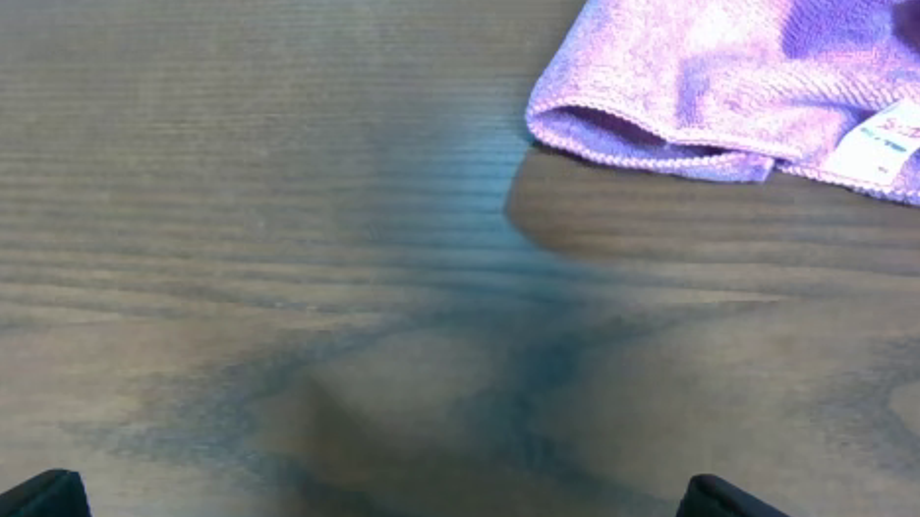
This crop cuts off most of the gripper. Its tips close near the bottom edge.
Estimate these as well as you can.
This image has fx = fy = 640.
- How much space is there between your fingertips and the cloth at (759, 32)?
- 23.1cm
